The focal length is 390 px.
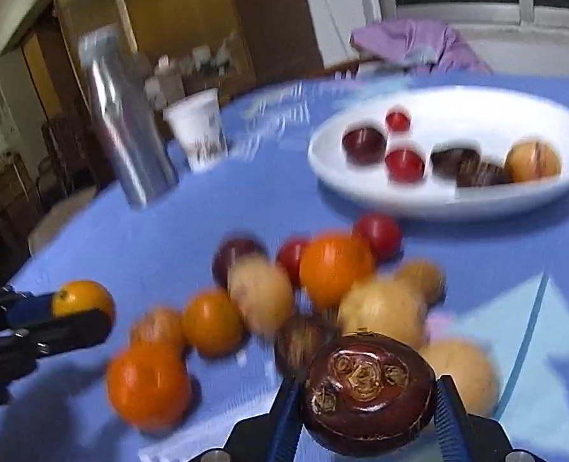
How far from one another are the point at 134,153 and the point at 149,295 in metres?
0.204

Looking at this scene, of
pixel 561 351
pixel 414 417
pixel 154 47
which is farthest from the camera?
pixel 154 47

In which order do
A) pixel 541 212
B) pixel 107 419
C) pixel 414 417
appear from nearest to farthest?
pixel 414 417
pixel 107 419
pixel 541 212

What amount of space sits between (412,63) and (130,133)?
0.917 meters

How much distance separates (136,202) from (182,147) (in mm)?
89

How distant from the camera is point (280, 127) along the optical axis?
1.778 ft

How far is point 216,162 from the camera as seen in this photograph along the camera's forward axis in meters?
0.498

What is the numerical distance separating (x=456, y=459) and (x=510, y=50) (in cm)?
143.1

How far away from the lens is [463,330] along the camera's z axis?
0.187m

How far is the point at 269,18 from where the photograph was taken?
4.115 ft

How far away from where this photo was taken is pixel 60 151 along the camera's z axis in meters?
1.848

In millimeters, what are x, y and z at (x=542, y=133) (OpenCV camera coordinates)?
(241, -104, 314)

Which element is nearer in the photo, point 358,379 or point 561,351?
point 358,379

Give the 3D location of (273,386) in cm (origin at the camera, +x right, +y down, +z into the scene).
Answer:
(-0.8, 8.2, 19.9)

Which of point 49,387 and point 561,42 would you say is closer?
point 49,387

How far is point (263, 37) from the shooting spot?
1.257 meters

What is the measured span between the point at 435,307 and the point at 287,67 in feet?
4.425

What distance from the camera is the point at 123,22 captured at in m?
1.484

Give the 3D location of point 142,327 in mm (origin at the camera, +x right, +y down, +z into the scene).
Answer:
(-90, 56, 228)

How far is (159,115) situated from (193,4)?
441 mm

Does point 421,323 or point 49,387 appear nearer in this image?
point 421,323

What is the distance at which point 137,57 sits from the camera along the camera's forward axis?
1623 mm

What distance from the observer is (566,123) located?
0.970ft
